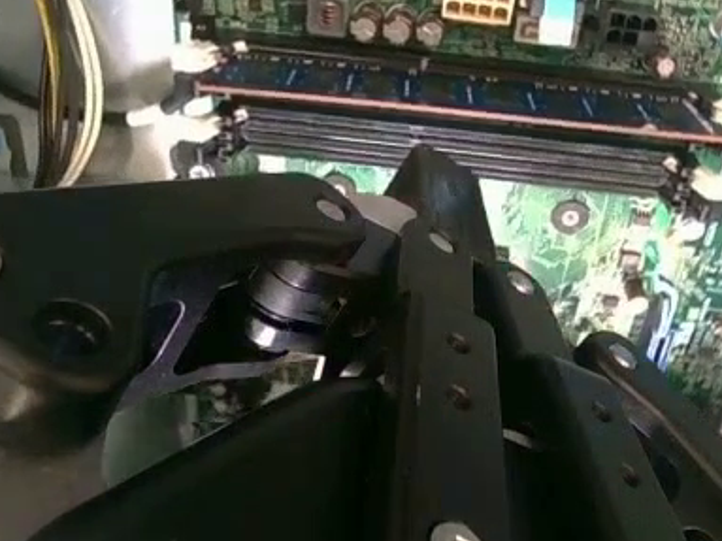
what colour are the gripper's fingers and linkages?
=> They're black.
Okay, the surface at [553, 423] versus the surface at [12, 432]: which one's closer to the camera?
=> It's the surface at [12, 432].
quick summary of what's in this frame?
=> A robot gripper is reaching in over a computer motherboard, with memory slots near the top and some cables at the upper left.
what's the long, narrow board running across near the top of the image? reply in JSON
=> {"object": "RAM module"}
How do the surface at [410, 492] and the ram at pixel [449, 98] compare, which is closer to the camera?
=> The surface at [410, 492], by the look of it.
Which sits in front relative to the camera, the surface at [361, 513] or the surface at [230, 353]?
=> The surface at [361, 513], I think.
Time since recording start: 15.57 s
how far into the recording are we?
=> 15.57 s
